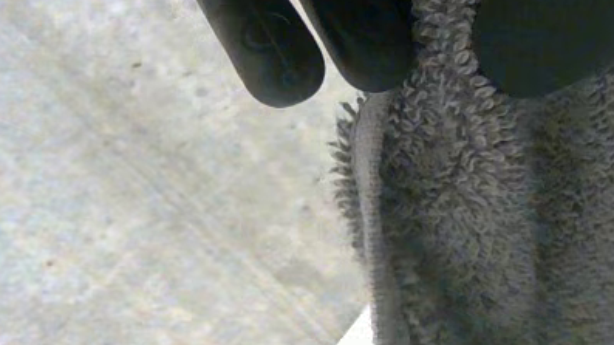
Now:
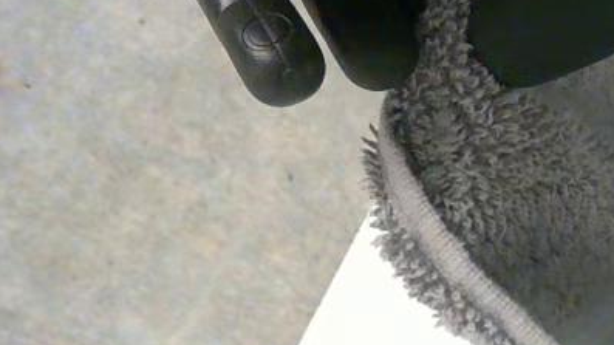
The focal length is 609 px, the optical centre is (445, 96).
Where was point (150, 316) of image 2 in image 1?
out of view
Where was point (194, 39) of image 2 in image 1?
[96, 289]
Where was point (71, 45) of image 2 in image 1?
out of view
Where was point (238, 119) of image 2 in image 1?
out of view
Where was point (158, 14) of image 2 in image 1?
[70, 259]
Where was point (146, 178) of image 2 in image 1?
out of view
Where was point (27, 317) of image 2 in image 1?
out of view
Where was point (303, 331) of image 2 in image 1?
out of view
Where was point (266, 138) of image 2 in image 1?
out of view
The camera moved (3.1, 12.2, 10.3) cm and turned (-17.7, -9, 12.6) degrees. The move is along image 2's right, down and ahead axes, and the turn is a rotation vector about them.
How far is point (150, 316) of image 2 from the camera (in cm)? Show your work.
Match in image 1: out of view, so can't triangulate
Depth: about 63.7 cm
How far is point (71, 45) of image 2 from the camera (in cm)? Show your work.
Match in image 1: out of view, so can't triangulate
Depth: about 61.5 cm
